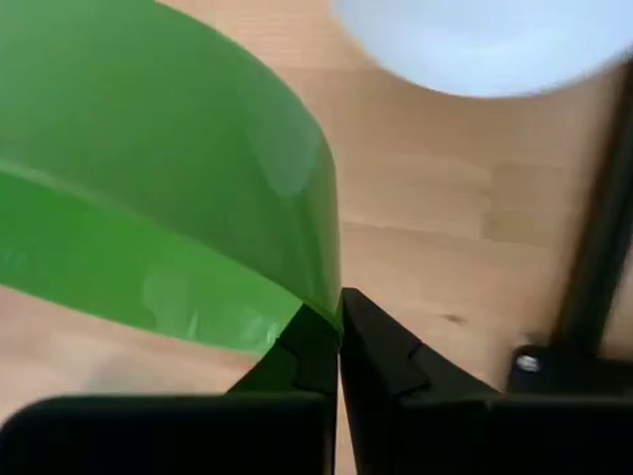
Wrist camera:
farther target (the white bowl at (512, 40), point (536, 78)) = The white bowl at (512, 40)
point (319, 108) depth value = 10.0 inches
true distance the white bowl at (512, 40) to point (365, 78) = 2.9 inches
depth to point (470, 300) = 10.6 inches
